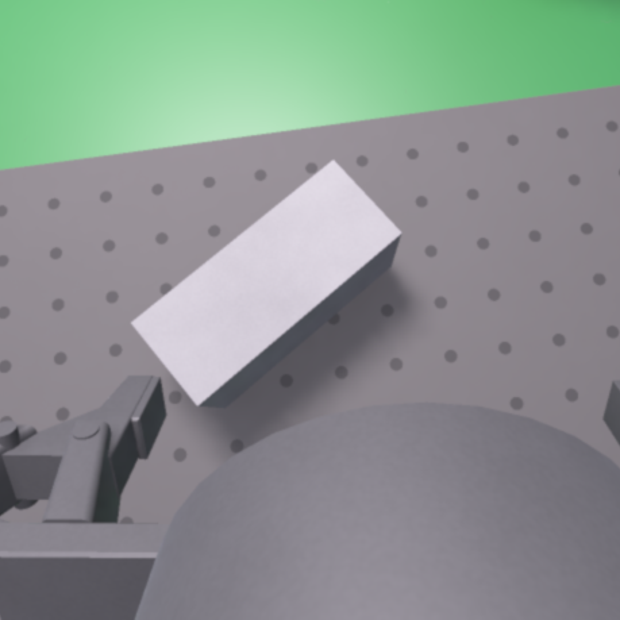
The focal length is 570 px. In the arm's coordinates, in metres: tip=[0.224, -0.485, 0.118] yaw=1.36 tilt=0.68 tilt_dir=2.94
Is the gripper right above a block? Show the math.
Block: pixel (270, 288)
Spot straight below the gripper: (364, 407)
Gap right in the image ~ -0.038 m
Gap up in the image ~ 0.043 m
Image right, in the arm's axes = (cos(yaw), sin(yaw)) = (cos(1.36), sin(1.36)) = (0.209, 0.978)
Image up, in the arm's axes = (-sin(yaw), cos(yaw)) = (-0.978, 0.209)
Move = gap right * image right + gap up * image up = -0.038 * (0.209, 0.978) + 0.043 * (-0.978, 0.209) = (-0.050, -0.028) m
Target = tip + move = (0.224, -0.485) + (-0.050, -0.028) = (0.174, -0.513) m
Length of the move = sqrt((-0.050)**2 + (-0.028)**2) = 0.057 m
Lined up (within 0.02 m)? 0.057 >= 0.02, so no
